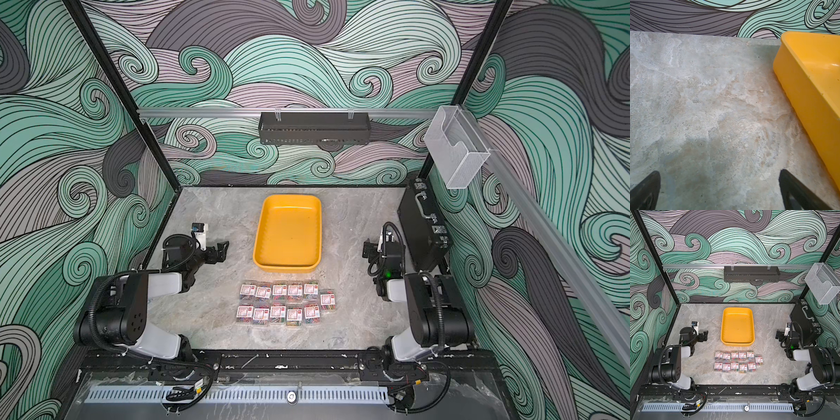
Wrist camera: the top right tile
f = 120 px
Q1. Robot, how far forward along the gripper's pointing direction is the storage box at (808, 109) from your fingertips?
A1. 4.0 inches ahead.

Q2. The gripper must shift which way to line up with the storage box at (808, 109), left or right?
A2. It's right for the storage box at (808, 109).

